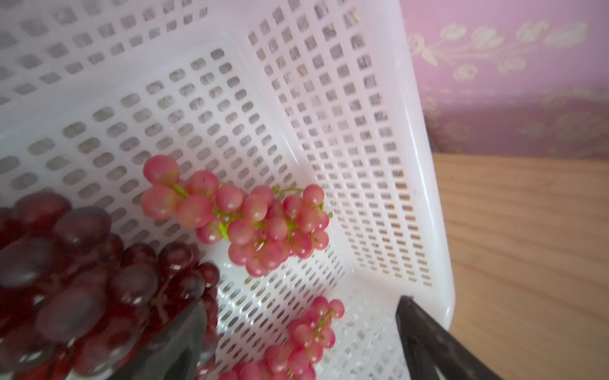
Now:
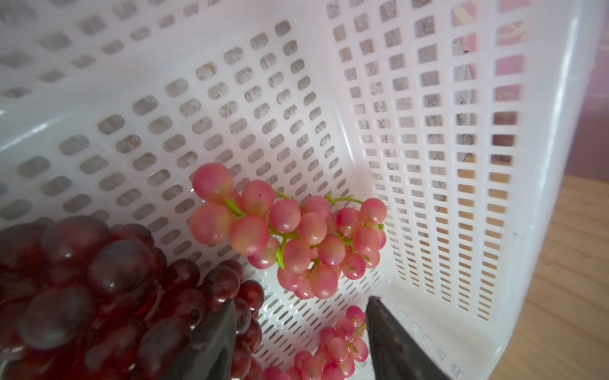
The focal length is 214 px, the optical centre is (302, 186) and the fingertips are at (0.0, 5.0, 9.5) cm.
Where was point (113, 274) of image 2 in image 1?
[74, 230]
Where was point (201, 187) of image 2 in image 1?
[150, 174]
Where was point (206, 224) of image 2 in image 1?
[154, 203]
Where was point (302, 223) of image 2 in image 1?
[244, 203]
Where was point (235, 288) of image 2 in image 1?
[188, 259]
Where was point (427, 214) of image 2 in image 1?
[358, 192]
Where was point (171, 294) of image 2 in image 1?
[127, 267]
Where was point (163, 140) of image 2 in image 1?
[119, 142]
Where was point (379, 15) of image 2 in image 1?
[282, 38]
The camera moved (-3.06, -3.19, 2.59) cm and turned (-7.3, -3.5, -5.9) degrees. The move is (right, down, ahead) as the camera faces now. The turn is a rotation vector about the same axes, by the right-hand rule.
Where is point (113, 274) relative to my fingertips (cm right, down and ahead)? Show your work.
Same point in image 1: (74, 230)
Lens distortion: small
Without the rotation = (74, 230) rotated by (7.3, 3.5, 5.9) degrees = (101, 179)
Parallax in y = 179 - 274 = -95 px
Pixels from centre = 179 - 186 = -7 px
Depth = (focal length * move down - pixels from centre * move ahead) / parallax = (214 * (-3.19) - (-7) * 2.59) / (-95) = (-682.66 - (-18.13)) / (-95) = -664.53 / (-95) = 7.0 cm
Right of the camera ≈ -6.2 cm
Down from the camera ≈ 2.7 cm
Offset = (right, down, depth) - fingertips = (-6.2, 2.7, 7.0) - (0.0, 5.0, 9.5) = (-6.2, -2.3, -2.5) cm
Would closing now pinch that exact spot? no
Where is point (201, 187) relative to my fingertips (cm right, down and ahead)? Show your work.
Same point in image 1: (150, 174)
Lens distortion: small
Without the rotation = (150, 174) rotated by (7.3, 3.5, 5.9) degrees = (169, 133)
Parallax in y = 133 - 187 = -54 px
Pixels from centre = 133 - 186 = -53 px
Depth = (focal length * move down - pixels from centre * move ahead) / parallax = (214 * (-3.19) - (-53) * 2.59) / (-54) = (-682.66 - (-137.27)) / (-54) = -545.39 / (-54) = 10.1 cm
Right of the camera = (x - centre x) * depth / focal length = (201 - 302) * 10.1 / 214 = -4.8 cm
Down from the camera = (y - centre y) * depth / focal length = (187 - 186) * 10.1 / 214 = 0.0 cm
Offset = (right, down, depth) - fingertips = (-4.8, 0.0, 10.1) - (0.0, 5.0, 9.5) = (-4.8, -5.0, 0.6) cm
Would closing now pinch that exact spot? no
